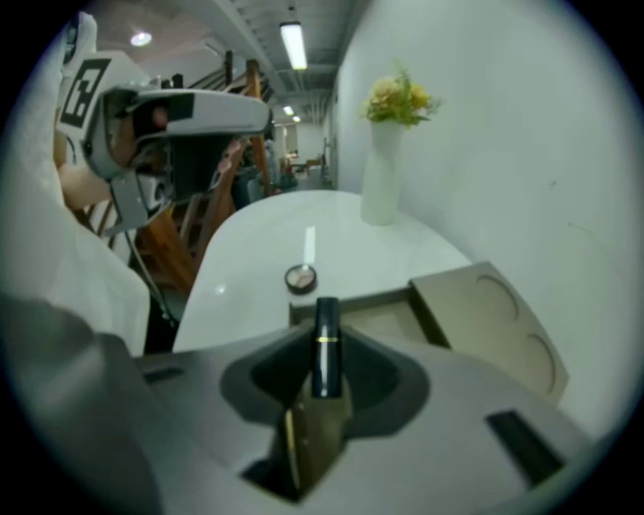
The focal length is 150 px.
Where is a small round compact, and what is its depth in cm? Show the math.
Location: (300, 278)
Edge pixels: (285, 280), (316, 280)
Size in the image = 316 − 285 = 31 px
Actual size ≈ 4.6 cm
Distance from the camera = focal length × actual size ÷ size in the image = 150 × 4.6 ÷ 31 = 22.3 cm
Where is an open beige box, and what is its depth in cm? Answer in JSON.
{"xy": [396, 320], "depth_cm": 17.4}
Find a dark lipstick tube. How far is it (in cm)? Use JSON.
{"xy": [325, 320], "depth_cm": 11.3}
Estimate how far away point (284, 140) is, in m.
4.032
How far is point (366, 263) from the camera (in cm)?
26.5
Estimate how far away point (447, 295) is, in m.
0.150
